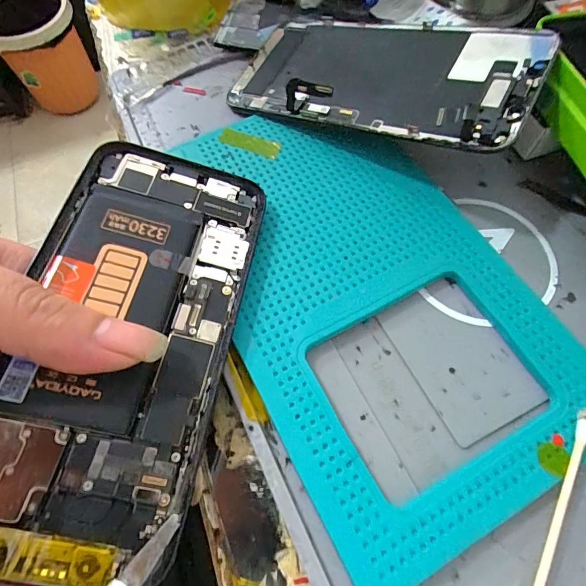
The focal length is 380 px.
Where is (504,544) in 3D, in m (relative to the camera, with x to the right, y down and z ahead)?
(0.064, 0.076, 0.115)

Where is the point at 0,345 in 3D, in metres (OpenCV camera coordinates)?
(-0.081, 0.014, 0.105)

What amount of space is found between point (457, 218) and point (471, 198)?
1.6cm

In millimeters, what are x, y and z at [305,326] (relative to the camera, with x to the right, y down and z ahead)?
(5, 13, 143)

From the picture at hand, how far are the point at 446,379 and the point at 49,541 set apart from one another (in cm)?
13.2

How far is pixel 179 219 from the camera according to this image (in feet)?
0.49

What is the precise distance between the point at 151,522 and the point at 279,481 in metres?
0.04

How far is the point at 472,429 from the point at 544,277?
0.236ft

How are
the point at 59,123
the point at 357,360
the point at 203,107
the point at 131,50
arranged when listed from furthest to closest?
the point at 59,123, the point at 131,50, the point at 203,107, the point at 357,360

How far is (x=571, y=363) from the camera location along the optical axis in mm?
134

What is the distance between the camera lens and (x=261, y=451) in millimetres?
126

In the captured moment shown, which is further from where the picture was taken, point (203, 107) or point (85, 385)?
point (203, 107)

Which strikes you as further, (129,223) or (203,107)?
(203,107)

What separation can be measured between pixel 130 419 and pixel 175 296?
4.4cm

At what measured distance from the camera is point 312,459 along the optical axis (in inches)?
4.82

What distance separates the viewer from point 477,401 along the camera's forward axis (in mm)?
134

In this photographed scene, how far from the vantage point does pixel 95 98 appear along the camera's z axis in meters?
1.32

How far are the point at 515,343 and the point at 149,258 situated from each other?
0.454 ft

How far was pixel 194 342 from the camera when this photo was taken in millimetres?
133

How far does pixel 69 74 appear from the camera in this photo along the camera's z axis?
4.095ft

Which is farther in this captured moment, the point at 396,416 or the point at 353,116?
the point at 353,116

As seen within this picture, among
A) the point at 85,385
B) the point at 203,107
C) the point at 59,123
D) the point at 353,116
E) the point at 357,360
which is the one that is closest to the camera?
the point at 85,385

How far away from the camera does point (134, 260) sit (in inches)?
5.41
